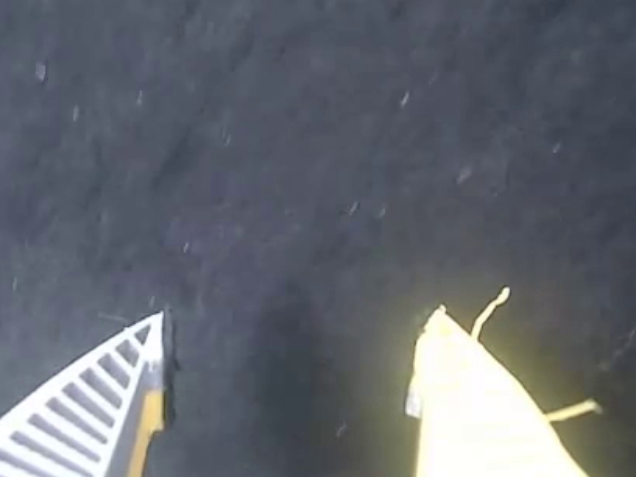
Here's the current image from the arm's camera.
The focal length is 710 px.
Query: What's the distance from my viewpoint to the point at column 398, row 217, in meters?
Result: approx. 0.152 m
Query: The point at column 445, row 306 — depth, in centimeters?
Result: approx. 15.0 cm
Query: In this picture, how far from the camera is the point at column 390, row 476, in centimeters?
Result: approx. 14.7 cm
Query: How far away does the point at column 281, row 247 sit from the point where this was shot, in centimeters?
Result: approx. 15.2 cm
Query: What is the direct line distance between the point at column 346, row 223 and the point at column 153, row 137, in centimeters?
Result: approx. 4.6 cm
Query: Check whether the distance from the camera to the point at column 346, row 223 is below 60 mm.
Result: no
